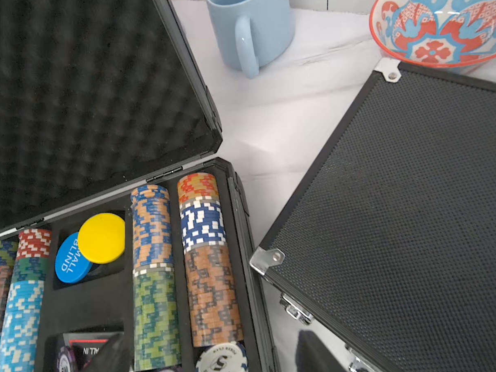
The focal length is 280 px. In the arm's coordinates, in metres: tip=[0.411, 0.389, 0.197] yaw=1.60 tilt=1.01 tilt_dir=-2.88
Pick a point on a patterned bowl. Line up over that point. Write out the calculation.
Patterned bowl: pixel (458, 9)
Going straight down, the gripper lands at: (283, 352)
Error right in the picture ≈ 0.205 m
Error up in the picture ≈ 0.273 m
Picture right, in the arm's axes = (cos(yaw), sin(yaw)) = (cos(1.60), sin(1.60)) = (-0.029, 1.000)
Picture up, in the arm's axes = (-sin(yaw), cos(yaw)) = (-1.000, -0.029)
Move = error right × picture right + error up × picture up = 0.205 × (-0.029, 1.000) + 0.273 × (-1.000, -0.029) = (-0.279, 0.197) m
Goal = tip + move = (0.411, 0.389) + (-0.279, 0.197) = (0.132, 0.586) m
Length of the move = √((-0.279)² + 0.197²) = 0.342 m
Lined up before the move (within 0.02 m)? 0.342 ≥ 0.02, so no
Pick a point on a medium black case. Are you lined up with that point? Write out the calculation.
Medium black case: pixel (445, 222)
Going straight down, the gripper lands at: (283, 352)
Error right in the picture ≈ 0.123 m
Error up in the picture ≈ 0.070 m
Picture right, in the arm's axes = (cos(yaw), sin(yaw)) = (cos(1.60), sin(1.60)) = (-0.029, 1.000)
Picture up, in the arm's axes = (-sin(yaw), cos(yaw)) = (-1.000, -0.029)
Move = error right × picture right + error up × picture up = 0.123 × (-0.029, 1.000) + 0.070 × (-1.000, -0.029) = (-0.074, 0.121) m
Goal = tip + move = (0.411, 0.389) + (-0.074, 0.121) = (0.337, 0.510) m
Length of the move = √((-0.074)² + 0.121²) = 0.142 m
Lined up (within 0.02 m)? 0.142 ≥ 0.02, so no
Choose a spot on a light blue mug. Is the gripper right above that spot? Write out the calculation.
Light blue mug: pixel (247, 9)
Going straight down, the gripper lands at: (283, 352)
Error right in the picture ≈ 0.009 m (measured in the arm's xy plane; from this camera angle, the point appears left of the landing spot)
Error up in the picture ≈ 0.307 m
Picture right, in the arm's axes = (cos(yaw), sin(yaw)) = (cos(1.60), sin(1.60)) = (-0.029, 1.000)
Picture up, in the arm's axes = (-sin(yaw), cos(yaw)) = (-1.000, -0.029)
Move = error right × picture right + error up × picture up = 0.009 × (-0.029, 1.000) + 0.307 × (-1.000, -0.029) = (-0.307, 0.000) m
Goal = tip + move = (0.411, 0.389) + (-0.307, 0.000) = (0.104, 0.389) m
Length of the move = √((-0.307)² + 0.000²) = 0.307 m
Lined up (within 0.02 m)? 0.307 ≥ 0.02, so no
